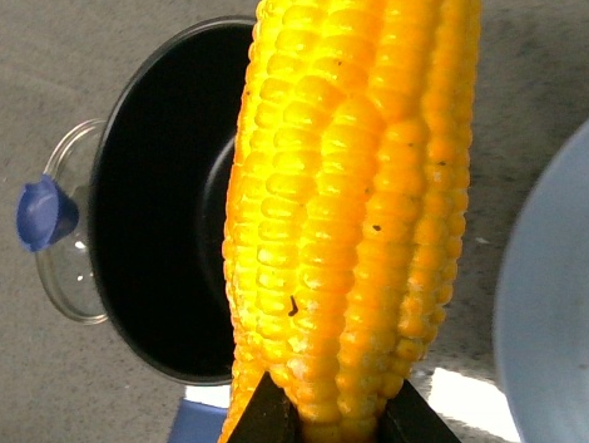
Quick one: depth of the surface at (44, 294)? Approx. 0.45 m
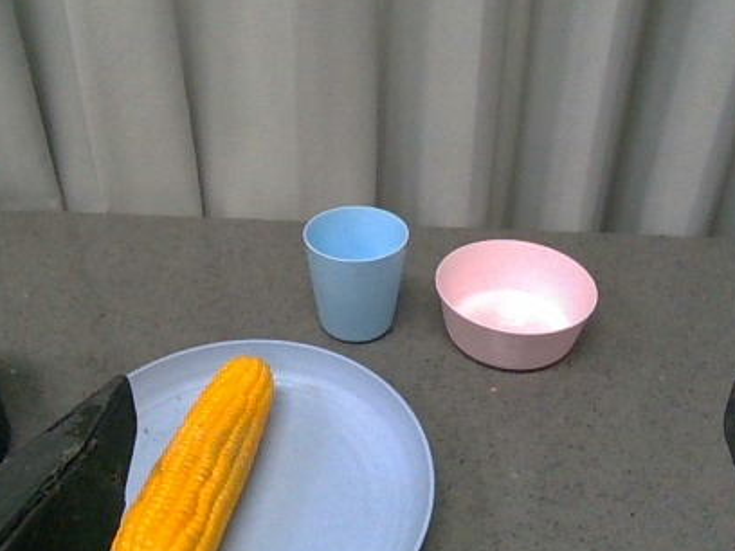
Quick one: depth of the surface at (707, 461)? Approx. 0.46 m
